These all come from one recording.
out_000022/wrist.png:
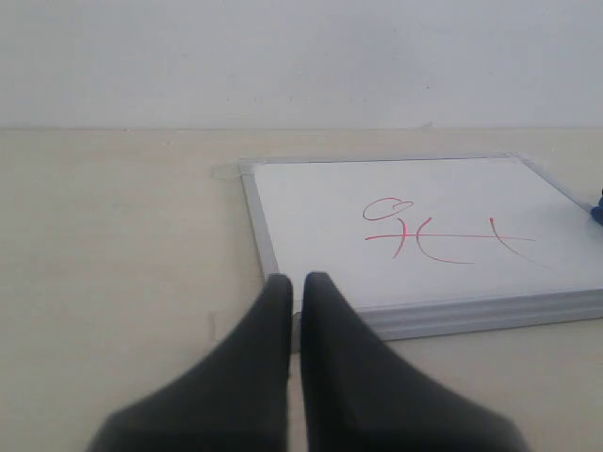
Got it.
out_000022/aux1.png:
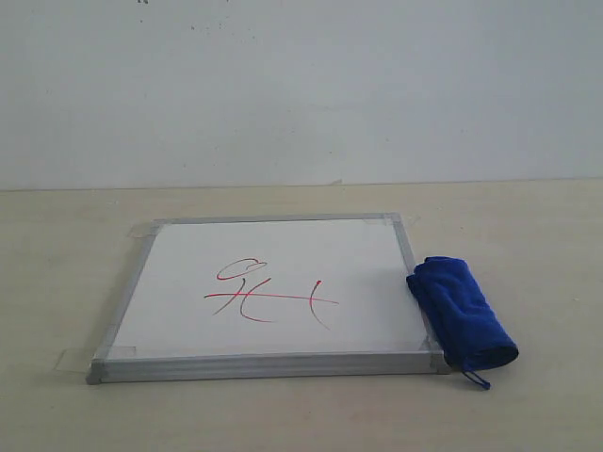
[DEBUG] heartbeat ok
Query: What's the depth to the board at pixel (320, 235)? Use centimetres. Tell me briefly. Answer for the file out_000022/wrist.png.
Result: Maybe 45.3 cm.
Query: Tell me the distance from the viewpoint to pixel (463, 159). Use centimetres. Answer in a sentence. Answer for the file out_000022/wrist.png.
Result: It's about 62.7 cm away.
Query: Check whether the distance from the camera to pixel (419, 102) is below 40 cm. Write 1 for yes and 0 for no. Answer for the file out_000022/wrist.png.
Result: 0
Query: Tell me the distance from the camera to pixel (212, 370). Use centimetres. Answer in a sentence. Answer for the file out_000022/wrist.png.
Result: The depth is 7.1 cm.
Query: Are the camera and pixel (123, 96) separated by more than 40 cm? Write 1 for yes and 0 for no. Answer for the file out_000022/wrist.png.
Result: 1
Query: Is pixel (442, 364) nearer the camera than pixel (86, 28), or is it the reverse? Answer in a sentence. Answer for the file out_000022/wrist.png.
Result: Pixel (442, 364) is nearer the lens.
